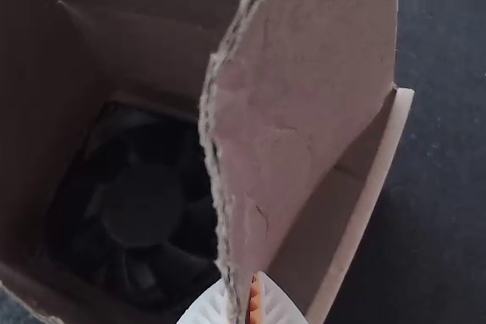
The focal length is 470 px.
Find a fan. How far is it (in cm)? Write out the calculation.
Position in the image: (133, 216)
Endpoints: (110, 290), (192, 125)
Size in the image = √((192 − 110)² + (290 − 125)²) = 184 px
Actual size ≈ 9.3 cm
Distance from the camera = focal length × actual size / size in the image = 470 × 9.3 / 184 = 23.8 cm
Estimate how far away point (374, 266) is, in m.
0.217
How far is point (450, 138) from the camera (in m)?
0.234
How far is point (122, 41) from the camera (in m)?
0.211
